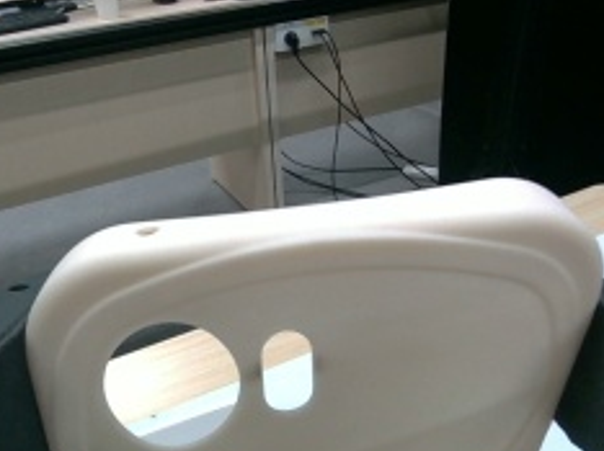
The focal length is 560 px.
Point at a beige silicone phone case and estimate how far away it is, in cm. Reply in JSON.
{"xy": [432, 284], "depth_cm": 7.5}
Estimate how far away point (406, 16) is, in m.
1.74
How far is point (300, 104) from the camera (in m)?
1.73
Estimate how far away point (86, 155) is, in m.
1.55
